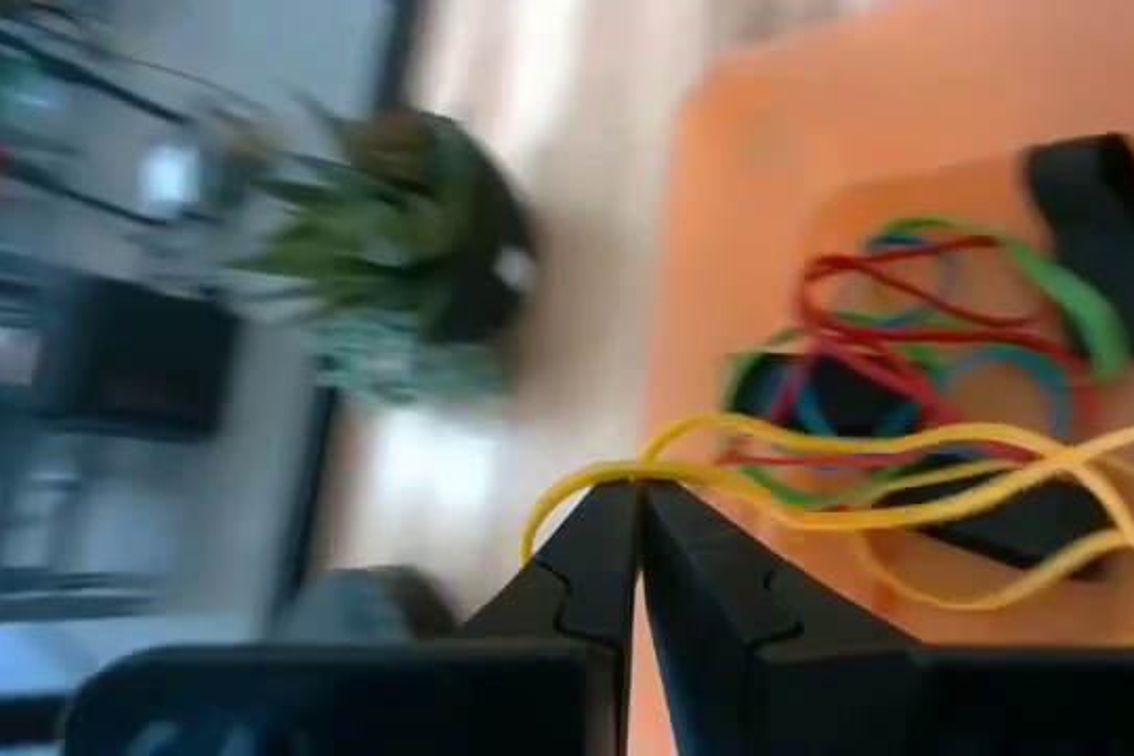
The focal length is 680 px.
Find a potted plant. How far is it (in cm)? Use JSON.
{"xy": [397, 242], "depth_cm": 23.1}
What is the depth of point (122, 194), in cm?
299.6
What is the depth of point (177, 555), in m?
2.472
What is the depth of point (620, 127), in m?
0.298
